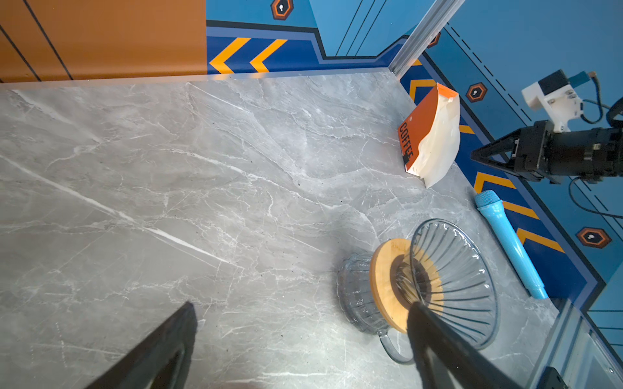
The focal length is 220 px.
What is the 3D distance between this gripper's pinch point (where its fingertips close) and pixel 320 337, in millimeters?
249

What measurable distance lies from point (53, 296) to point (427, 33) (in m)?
0.887

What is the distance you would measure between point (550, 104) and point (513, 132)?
57 mm

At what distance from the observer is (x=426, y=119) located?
45.9 cm

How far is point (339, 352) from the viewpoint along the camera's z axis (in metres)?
0.300

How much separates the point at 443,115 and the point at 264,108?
1.195ft

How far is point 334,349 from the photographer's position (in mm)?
300

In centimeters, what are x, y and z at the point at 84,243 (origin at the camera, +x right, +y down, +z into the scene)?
(-25.2, 5.8, 25.0)

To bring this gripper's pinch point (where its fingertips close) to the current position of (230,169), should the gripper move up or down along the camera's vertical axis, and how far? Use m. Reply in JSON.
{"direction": "up", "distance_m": 0.081}

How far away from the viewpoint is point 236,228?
0.318m

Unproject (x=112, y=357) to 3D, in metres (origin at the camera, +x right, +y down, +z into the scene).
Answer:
(-0.195, 0.160, 0.222)

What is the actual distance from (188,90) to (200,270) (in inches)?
11.31

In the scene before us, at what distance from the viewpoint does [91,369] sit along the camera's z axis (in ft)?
0.702

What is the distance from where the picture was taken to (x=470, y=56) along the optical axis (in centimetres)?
57.0

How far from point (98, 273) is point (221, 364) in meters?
0.168

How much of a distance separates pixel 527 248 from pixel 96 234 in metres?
0.894

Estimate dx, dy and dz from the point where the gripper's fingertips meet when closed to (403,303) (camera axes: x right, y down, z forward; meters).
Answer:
(0.110, 0.067, 0.146)

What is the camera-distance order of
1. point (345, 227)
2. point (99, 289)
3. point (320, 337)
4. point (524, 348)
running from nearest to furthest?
point (99, 289), point (320, 337), point (345, 227), point (524, 348)

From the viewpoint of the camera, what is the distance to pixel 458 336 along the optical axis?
72mm

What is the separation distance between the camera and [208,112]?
380 millimetres

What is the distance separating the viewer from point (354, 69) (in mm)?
603

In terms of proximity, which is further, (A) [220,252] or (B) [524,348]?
(B) [524,348]

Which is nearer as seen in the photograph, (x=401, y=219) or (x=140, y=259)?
(x=140, y=259)

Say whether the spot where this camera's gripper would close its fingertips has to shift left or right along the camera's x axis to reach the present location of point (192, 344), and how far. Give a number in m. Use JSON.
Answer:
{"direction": "left", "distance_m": 0.046}

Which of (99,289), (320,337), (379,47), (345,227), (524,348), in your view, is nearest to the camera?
(99,289)

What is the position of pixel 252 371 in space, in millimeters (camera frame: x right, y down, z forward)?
(-61, 201, 258)

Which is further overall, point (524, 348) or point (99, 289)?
point (524, 348)
